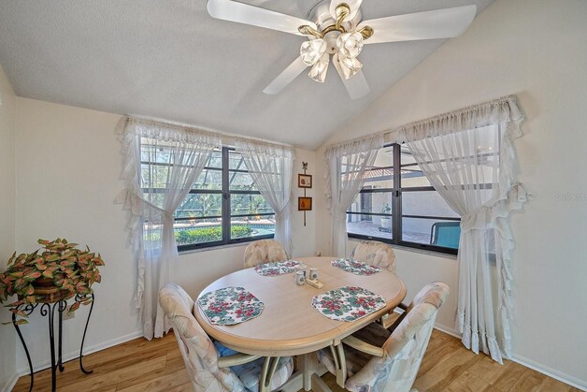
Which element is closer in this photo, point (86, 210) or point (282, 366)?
point (282, 366)

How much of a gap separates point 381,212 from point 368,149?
2.85 ft

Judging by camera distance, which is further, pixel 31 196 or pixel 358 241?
pixel 358 241

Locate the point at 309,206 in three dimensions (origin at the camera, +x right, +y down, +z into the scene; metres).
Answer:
(0.27, 0.17, 3.70)

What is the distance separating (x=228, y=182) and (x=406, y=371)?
8.27 feet

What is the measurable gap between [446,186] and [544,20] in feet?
4.75

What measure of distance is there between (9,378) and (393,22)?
345cm

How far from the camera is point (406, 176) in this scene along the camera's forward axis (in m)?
2.73

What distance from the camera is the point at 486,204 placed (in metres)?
1.96

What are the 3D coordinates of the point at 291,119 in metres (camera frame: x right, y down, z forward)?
(-0.03, -0.98, 2.84)

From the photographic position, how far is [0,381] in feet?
4.83

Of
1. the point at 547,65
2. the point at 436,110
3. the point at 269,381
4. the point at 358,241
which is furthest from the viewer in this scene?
the point at 358,241

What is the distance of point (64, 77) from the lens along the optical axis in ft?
5.63

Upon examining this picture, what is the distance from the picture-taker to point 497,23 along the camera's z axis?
6.56ft

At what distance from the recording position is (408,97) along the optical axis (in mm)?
2584

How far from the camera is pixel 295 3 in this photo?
1.60 m

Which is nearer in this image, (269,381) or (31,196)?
(269,381)

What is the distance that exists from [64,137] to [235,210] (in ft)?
5.74

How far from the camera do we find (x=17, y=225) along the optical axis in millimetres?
1738

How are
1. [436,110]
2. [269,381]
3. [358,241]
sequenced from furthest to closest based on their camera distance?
[358,241] > [436,110] > [269,381]

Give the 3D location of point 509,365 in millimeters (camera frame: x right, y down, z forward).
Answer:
(1764, 1381, 1814)

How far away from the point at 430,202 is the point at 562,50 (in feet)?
4.95

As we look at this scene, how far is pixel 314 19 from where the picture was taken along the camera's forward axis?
4.59 feet
